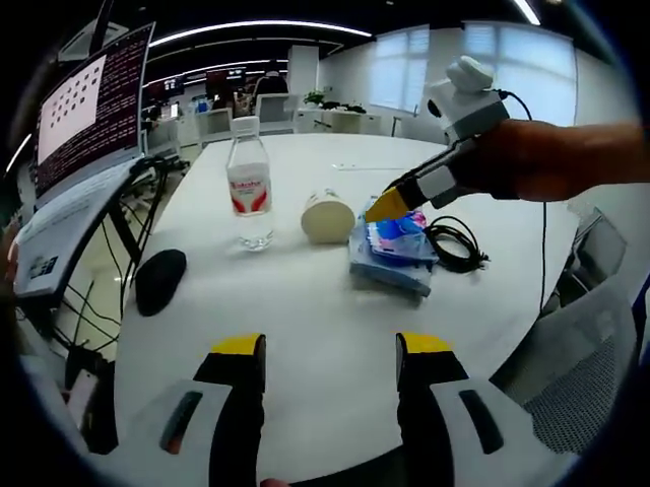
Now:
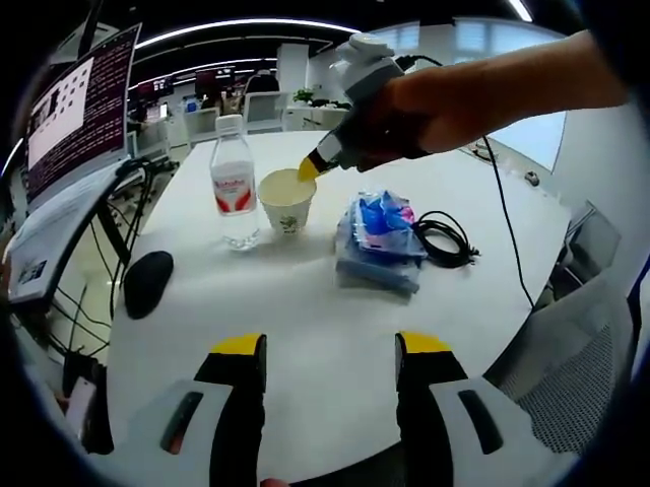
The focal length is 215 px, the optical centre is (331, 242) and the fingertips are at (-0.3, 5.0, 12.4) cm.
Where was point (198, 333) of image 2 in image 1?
[208, 331]
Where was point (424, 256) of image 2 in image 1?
[435, 260]
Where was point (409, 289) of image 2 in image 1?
[420, 293]
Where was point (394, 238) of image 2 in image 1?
[407, 243]
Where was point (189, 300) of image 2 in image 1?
[201, 299]
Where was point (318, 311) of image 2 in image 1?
[328, 313]
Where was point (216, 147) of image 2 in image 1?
[233, 148]
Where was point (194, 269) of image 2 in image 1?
[207, 268]
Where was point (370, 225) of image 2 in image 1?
[383, 229]
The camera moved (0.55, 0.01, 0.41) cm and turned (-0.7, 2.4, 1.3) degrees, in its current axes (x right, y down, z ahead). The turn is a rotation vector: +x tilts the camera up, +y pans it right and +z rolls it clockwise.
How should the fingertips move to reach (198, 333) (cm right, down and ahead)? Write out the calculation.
Match in image 1: (208, 331)
Lens distortion: too large to triangulate
Depth ≈ 17.5 cm
Right of the camera ≈ -13.7 cm
Down from the camera ≈ 9.4 cm
Offset = (right, down, depth) − fingertips = (-13.7, 9.4, 17.5) − (-0.3, 5.0, 12.4) = (-13.4, 4.4, 5.1) cm
Between the fingers? no
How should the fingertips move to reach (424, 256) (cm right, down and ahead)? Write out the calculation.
Match in image 1: (435, 260)
Lens distortion: small
With the camera's turn undone = (435, 260) rotated by (0.7, -2.4, -1.3) degrees = (424, 255)
Disparity in y = 255 − 256 = -1 px, too small to triangulate
Depth ≈ 27.1 cm
Right of the camera ≈ 12.5 cm
Down from the camera ≈ 1.9 cm
Offset = (right, down, depth) − fingertips = (12.5, 1.9, 27.1) − (-0.3, 5.0, 12.4) = (12.8, -3.1, 14.7) cm
Between the fingers? no
